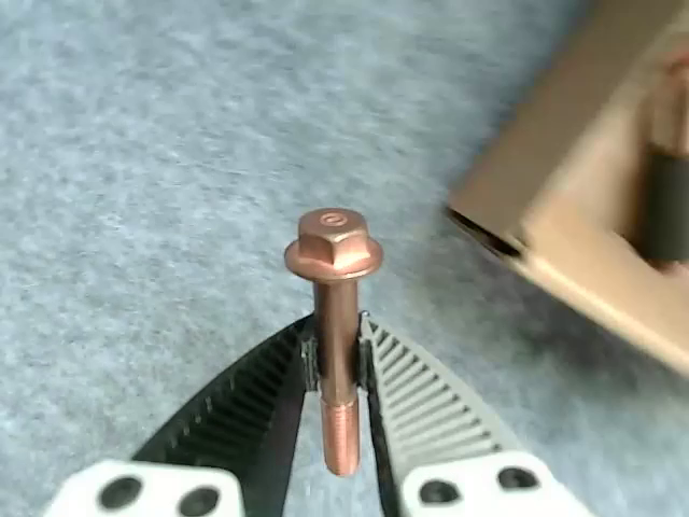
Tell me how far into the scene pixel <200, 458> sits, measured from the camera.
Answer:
8.2 centimeters
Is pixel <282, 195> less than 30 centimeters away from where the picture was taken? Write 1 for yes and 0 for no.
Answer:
1
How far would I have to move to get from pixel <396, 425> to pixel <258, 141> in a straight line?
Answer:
9.3 centimeters
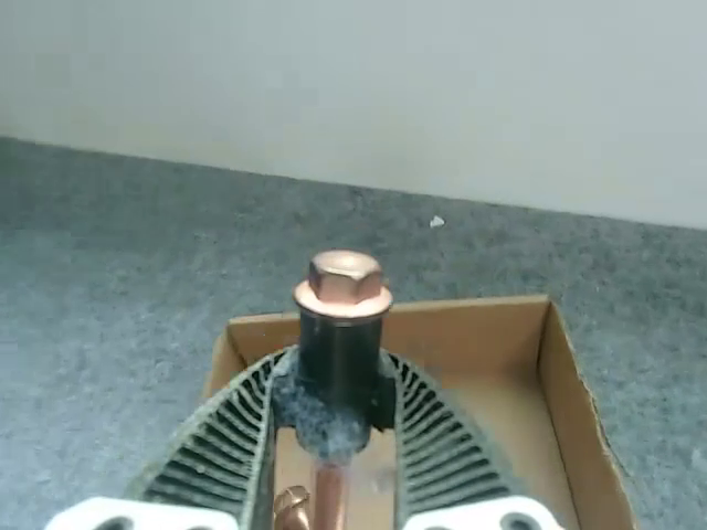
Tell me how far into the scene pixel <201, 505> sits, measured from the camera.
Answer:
7.8 centimeters
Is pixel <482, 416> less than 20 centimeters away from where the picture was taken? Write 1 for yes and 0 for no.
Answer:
0
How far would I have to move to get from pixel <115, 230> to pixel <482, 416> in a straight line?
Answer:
32.8 centimeters
